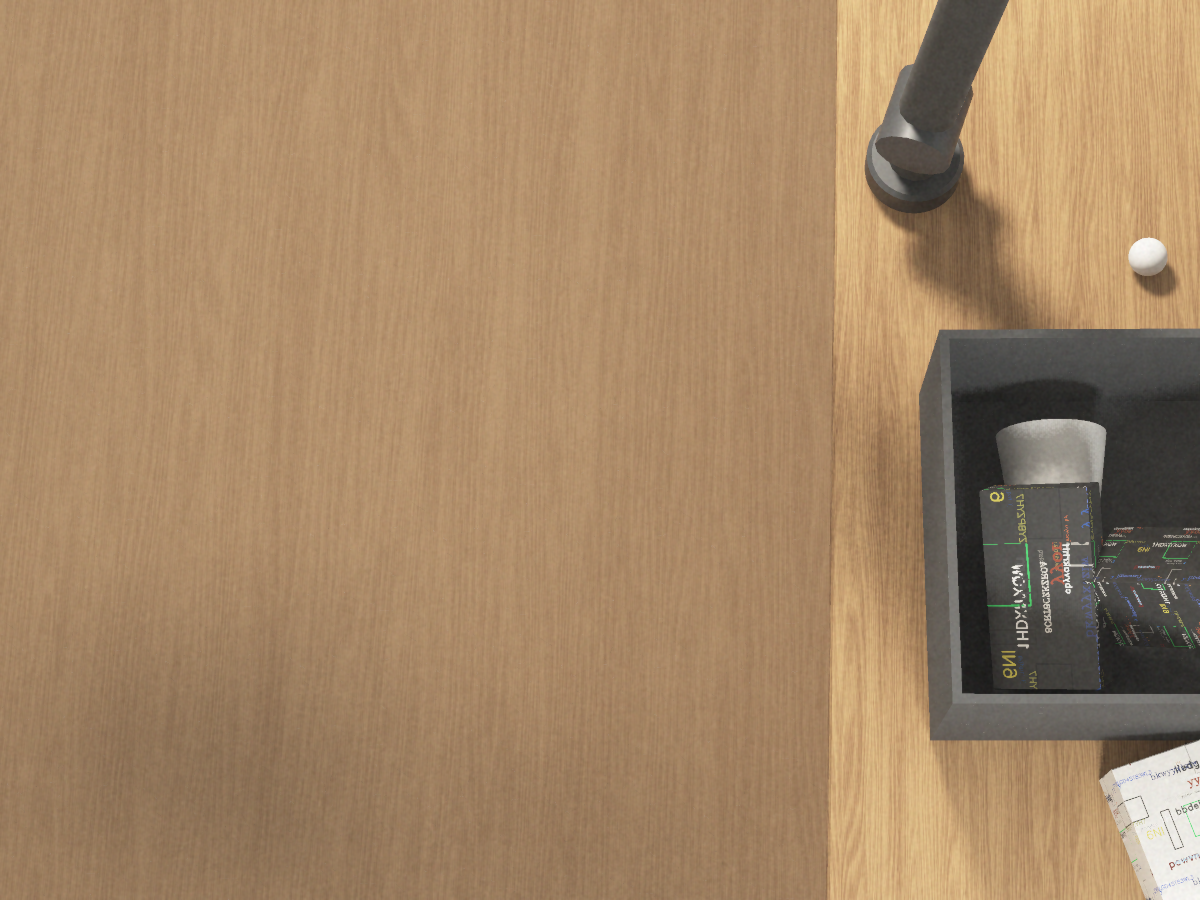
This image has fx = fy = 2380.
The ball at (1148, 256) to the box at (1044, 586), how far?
0.33 m

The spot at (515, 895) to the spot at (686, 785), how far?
0.24 m

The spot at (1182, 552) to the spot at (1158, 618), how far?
0.06 m

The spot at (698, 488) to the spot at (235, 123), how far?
0.76 m

